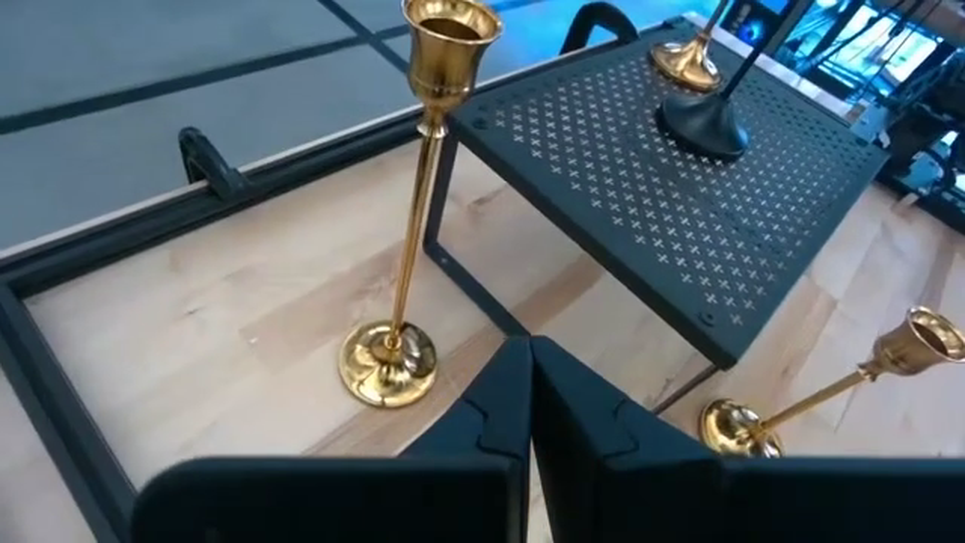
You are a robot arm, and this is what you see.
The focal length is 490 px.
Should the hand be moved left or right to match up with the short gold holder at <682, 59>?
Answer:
Right.
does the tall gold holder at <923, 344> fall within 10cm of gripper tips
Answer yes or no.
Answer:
No.
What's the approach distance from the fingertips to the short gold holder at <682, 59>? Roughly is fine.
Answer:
About 14in.
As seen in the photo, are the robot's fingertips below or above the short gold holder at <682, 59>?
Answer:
Below.
